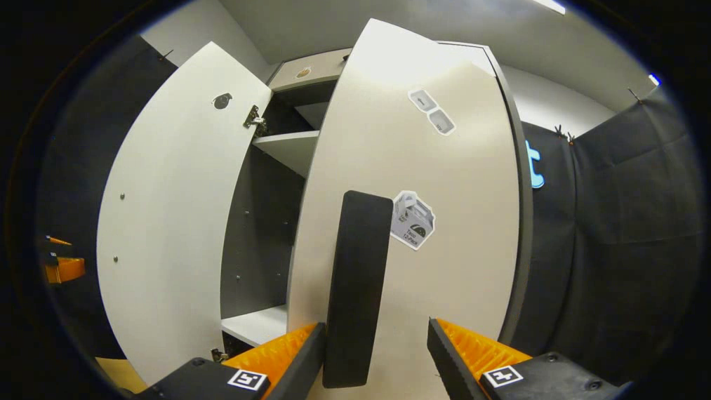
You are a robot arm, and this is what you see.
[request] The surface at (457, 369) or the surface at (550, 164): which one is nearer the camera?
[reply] surface at (457, 369)
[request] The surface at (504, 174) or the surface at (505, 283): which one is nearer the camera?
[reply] surface at (505, 283)
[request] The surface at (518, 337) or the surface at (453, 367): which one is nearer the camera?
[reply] surface at (453, 367)
